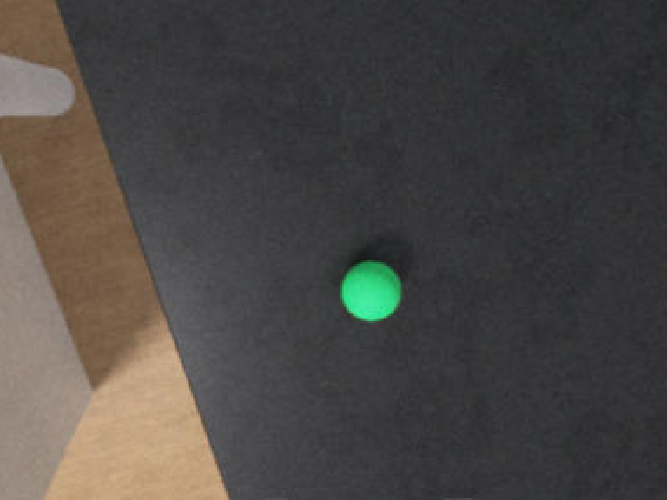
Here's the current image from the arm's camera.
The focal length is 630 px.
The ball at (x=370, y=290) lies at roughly 44.4cm from the camera.
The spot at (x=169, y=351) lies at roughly 136.5cm from the camera.
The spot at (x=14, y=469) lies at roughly 91.5cm from the camera.
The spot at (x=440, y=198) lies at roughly 48.3cm from the camera.
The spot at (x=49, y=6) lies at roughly 118.6cm from the camera.
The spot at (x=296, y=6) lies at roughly 43.6cm from the camera.
